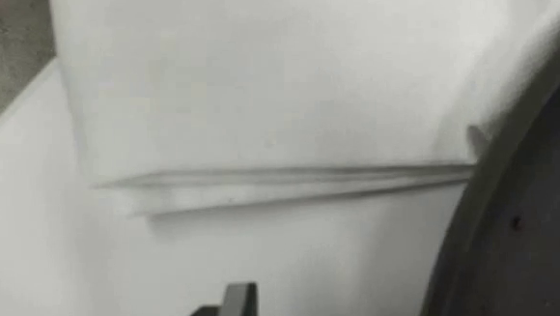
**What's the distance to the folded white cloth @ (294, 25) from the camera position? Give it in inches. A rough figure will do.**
It's 8 in away.

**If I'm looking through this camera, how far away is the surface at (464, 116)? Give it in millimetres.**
That's 211 mm.

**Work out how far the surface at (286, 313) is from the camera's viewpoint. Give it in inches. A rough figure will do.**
9 in from the camera.

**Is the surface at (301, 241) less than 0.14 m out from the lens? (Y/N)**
N

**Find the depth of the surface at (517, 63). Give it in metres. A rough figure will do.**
About 0.21 m.

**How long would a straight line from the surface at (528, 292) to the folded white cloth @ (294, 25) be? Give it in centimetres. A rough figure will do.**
That's roughly 11 cm.

